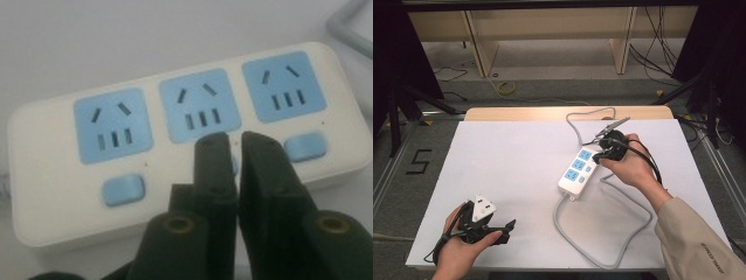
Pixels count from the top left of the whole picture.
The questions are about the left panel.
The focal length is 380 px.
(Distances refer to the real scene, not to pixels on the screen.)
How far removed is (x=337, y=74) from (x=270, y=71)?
3.2 cm

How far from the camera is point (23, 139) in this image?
0.182 metres

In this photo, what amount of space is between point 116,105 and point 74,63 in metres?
0.063

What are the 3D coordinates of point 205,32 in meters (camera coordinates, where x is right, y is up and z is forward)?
(0.012, 0.066, 0.232)

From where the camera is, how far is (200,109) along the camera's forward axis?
18.0 cm

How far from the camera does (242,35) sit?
230 millimetres

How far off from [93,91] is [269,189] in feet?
0.436

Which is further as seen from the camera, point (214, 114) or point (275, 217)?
point (214, 114)

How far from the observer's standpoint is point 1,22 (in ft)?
0.795

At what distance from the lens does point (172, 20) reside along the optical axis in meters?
0.236

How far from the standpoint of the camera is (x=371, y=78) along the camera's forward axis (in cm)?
21.6

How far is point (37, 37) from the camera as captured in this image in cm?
23.7

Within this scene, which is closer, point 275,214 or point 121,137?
point 275,214

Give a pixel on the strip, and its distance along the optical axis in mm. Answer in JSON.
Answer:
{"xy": [93, 216], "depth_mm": 166}

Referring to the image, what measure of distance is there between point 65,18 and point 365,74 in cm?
18.5

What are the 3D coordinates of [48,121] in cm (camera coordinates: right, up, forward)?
(-6.6, 0.9, 18.4)

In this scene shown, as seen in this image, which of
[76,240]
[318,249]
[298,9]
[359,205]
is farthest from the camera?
[298,9]

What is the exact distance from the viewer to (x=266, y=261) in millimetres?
76
